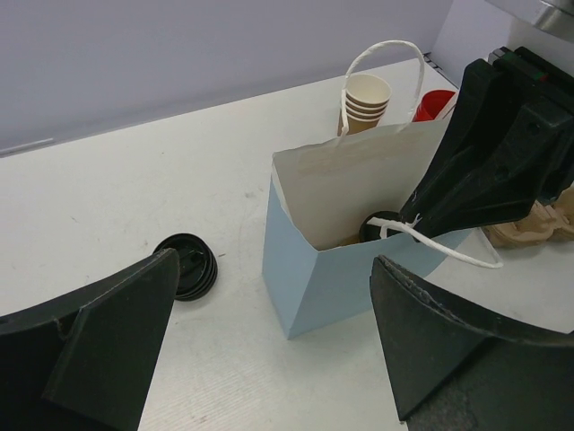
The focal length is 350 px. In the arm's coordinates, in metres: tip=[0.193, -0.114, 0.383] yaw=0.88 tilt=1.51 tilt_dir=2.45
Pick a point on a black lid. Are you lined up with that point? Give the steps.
Black lid: at (198, 265)
Where the gripper would land if lowered straight down: (257, 401)
Offset right in the picture ≈ -0.094 m
Offset up in the picture ≈ 0.165 m
Picture right, in the arm's axes = (cos(yaw), sin(yaw)) = (cos(0.88), sin(0.88)) = (0.637, 0.771)
Picture up, in the arm's axes = (-sin(yaw), cos(yaw)) = (-0.771, 0.637)
Move = offset right · picture right + offset up · picture up = -0.094 · (0.637, 0.771) + 0.165 · (-0.771, 0.637) = (-0.187, 0.033) m
New position = tip + move = (0.193, -0.114) + (-0.187, 0.033) = (0.006, -0.081) m
Distance to move = √((-0.187)² + 0.033²) = 0.190 m
Lined up (within 0.02 m)? 0.190 ≥ 0.02, so no
